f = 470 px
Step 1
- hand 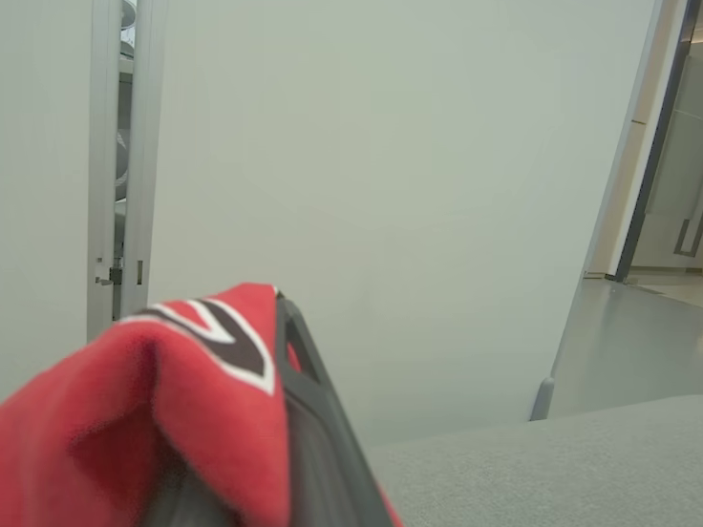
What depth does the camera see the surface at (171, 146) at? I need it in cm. 56.6 centimetres
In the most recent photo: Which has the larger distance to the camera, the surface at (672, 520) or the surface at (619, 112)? the surface at (619, 112)
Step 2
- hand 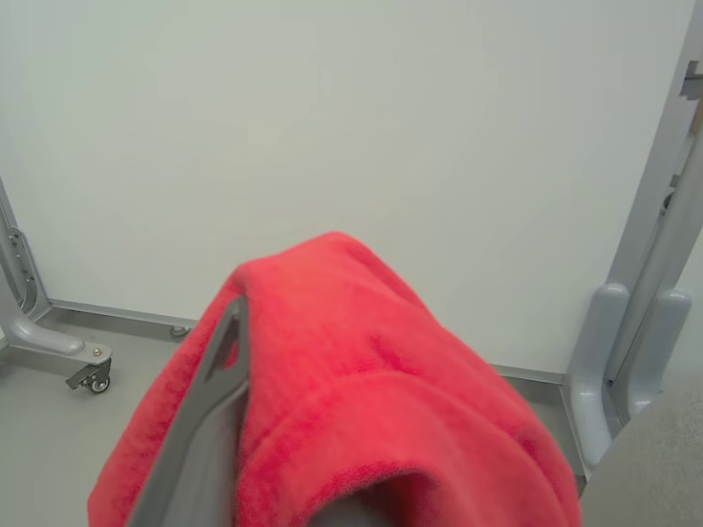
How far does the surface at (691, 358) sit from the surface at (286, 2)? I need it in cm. 66.0 centimetres
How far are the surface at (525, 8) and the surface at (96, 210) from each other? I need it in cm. 63.6 centimetres
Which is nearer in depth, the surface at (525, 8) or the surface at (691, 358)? the surface at (525, 8)
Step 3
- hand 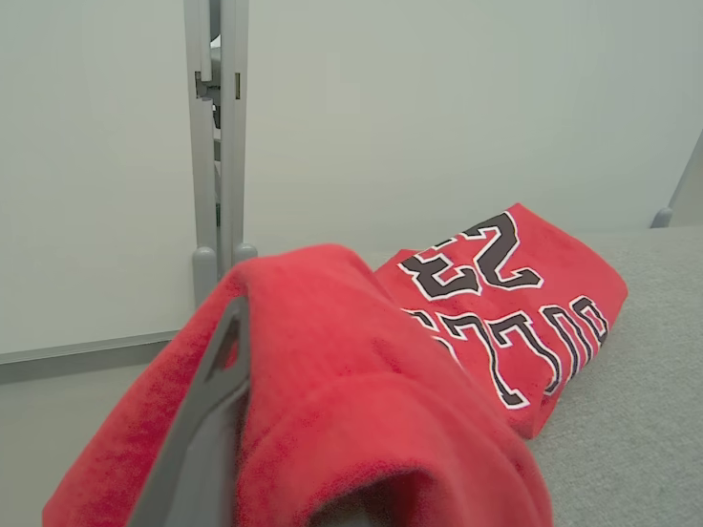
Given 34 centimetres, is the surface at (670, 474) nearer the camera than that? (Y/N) Y
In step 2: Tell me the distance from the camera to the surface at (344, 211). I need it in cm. 64.6 centimetres
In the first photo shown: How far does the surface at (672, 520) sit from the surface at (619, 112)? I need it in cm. 77.3 centimetres
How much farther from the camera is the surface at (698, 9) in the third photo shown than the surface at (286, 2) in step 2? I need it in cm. 33.5 centimetres
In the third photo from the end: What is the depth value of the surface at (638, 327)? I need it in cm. 262.7 centimetres
